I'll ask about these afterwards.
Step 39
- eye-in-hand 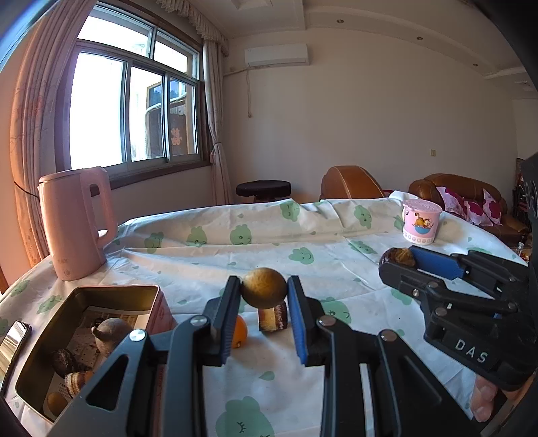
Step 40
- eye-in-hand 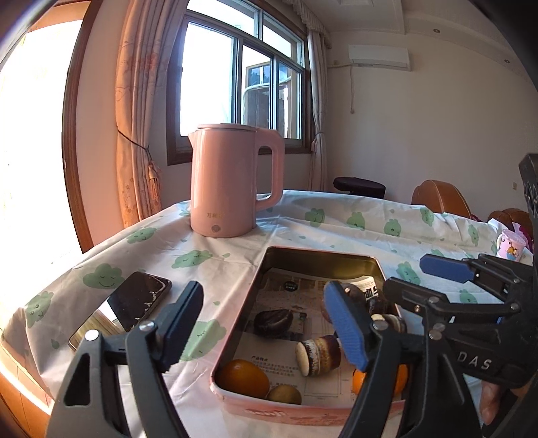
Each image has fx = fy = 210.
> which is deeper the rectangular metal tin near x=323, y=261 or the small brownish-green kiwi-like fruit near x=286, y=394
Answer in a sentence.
My answer is the rectangular metal tin.
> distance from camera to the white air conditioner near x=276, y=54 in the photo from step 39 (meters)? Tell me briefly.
Estimated at 1.82 m.
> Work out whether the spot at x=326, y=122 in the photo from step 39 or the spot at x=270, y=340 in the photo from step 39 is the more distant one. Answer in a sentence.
That's the spot at x=326, y=122 in the photo from step 39.
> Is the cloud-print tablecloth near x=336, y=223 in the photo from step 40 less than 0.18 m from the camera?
no
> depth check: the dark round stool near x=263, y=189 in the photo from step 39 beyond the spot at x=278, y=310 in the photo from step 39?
yes
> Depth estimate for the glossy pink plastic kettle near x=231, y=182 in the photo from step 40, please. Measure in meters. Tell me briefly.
Depth: 0.36 m.
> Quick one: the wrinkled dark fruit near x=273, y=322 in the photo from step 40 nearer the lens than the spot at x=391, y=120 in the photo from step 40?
yes
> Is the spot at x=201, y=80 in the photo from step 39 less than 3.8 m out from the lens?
yes
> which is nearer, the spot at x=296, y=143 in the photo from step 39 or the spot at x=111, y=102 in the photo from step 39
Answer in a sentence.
The spot at x=111, y=102 in the photo from step 39 is closer.
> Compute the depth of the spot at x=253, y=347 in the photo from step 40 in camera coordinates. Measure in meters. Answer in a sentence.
The depth is 0.17 m.
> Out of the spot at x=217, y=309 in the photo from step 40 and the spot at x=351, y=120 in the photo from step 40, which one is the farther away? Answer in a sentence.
I'd go with the spot at x=351, y=120 in the photo from step 40.
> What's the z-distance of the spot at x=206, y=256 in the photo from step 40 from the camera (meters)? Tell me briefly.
Roughly 0.32 m from the viewpoint.
